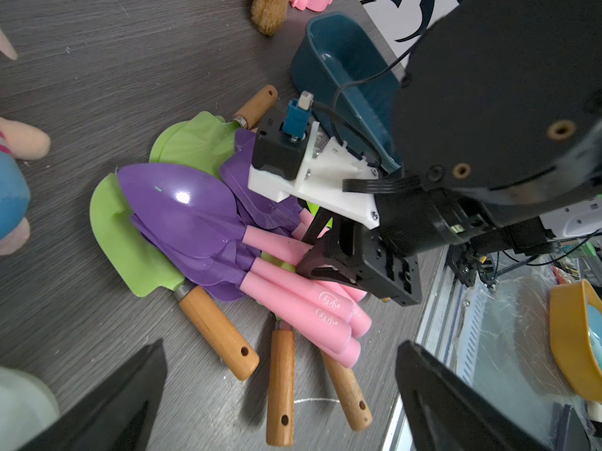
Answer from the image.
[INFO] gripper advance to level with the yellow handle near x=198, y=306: 8.7 centimetres
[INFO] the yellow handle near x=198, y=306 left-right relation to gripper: left
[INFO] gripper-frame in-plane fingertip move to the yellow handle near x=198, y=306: 6.2 centimetres to the left; 6.2 centimetres down
